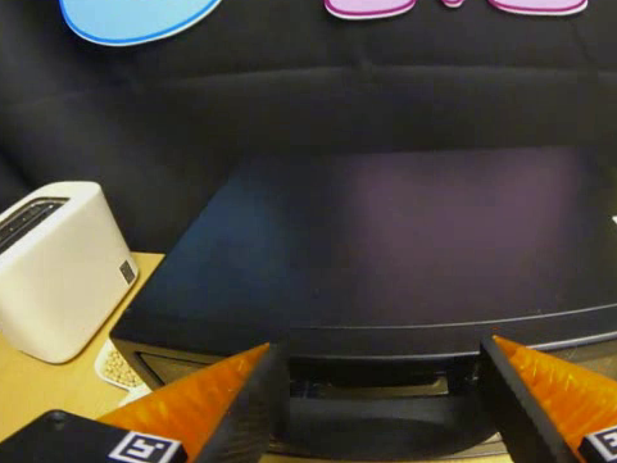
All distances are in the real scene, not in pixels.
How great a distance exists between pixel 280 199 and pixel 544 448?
242mm

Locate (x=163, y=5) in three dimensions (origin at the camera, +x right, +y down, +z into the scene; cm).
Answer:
(-21.8, -34.1, 47.9)

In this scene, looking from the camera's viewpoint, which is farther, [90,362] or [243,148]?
[243,148]

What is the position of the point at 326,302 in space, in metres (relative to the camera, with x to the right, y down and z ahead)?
(0.008, 0.038, 0.194)

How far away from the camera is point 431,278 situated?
7.72 inches

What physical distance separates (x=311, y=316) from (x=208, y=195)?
490 mm

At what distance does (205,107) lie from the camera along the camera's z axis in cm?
55.9

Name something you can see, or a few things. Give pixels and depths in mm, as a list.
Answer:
- white slot toaster (50, 268): 393 mm
- dark handle bar (372, 371): 164 mm
- black toaster oven (422, 258): 211 mm

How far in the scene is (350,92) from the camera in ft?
1.730

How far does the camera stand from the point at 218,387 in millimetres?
121

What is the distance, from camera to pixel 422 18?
0.458 m

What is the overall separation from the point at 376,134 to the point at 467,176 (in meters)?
0.297

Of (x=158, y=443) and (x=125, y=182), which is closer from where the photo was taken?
(x=158, y=443)

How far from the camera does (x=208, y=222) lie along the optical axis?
274mm

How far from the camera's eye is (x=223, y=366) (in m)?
0.137

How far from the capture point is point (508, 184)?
26.4cm

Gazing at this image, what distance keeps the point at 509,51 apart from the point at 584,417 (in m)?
0.547

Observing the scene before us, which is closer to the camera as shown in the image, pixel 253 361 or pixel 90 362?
pixel 253 361
